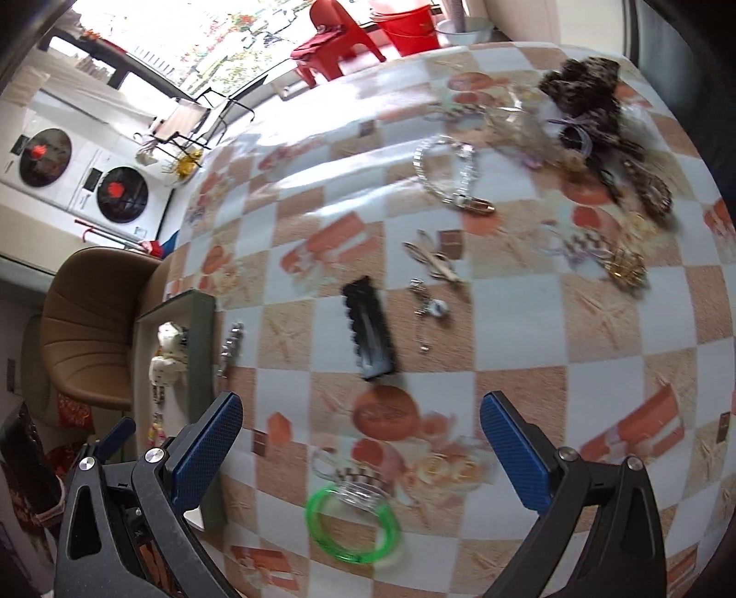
1. If I drew a straight line from the point at (516, 382) to the point at (298, 513), how long would it be? (in cm) Answer in JSON.
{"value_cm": 21.6}
2. Tell me the distance between the camera and the point at (457, 524). (in cm) Answer in JSON.
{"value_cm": 15.3}
3. In the actual world, the point at (304, 274) is how far from the point at (358, 280)? (in cm) Answer in JSON.
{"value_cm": 6.3}
4. Tell me the distance from the viewpoint to the point at (481, 504). (in cm) Answer in JSON.
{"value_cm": 15.1}
5. Checking: how far is the point at (358, 280) from my camera right now? (in cm) Answer in JSON.
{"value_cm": 22.6}
6. how about the point at (298, 513), is it farther than 50 cm from the camera
Answer in JSON.
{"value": false}
7. Judging from the image, how far is the point at (481, 454) from the point at (481, 504)? (in cm) Answer in JSON.
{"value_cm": 4.0}
8. what depth is the point at (516, 382) at
(in cm) Answer in JSON.
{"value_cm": 16.3}
